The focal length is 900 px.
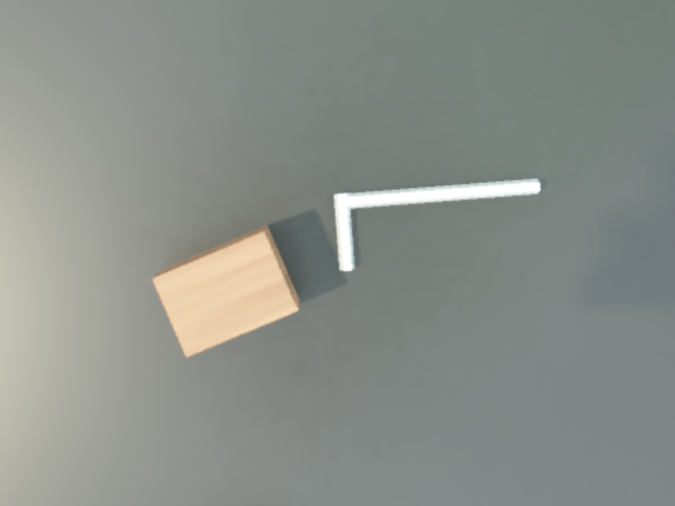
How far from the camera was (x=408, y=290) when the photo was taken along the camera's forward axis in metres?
0.249

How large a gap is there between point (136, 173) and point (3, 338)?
0.059 metres

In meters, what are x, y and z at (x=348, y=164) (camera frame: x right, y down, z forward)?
(0.003, -0.024, 0.245)

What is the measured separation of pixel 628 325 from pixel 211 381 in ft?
0.379

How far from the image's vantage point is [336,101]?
0.797 ft

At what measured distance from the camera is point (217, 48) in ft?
0.787

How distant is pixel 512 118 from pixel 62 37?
0.123 m

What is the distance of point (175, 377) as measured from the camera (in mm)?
249

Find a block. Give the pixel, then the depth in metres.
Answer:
[226, 292], 0.229 metres

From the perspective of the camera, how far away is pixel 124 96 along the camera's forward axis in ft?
0.788

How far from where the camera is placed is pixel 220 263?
0.228m

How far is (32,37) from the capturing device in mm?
237

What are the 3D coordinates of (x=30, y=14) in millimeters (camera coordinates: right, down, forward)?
(-83, -64, 237)

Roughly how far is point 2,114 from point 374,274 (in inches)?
4.34

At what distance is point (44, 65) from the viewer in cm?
23.8

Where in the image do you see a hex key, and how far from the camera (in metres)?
[415, 197], 0.243 metres
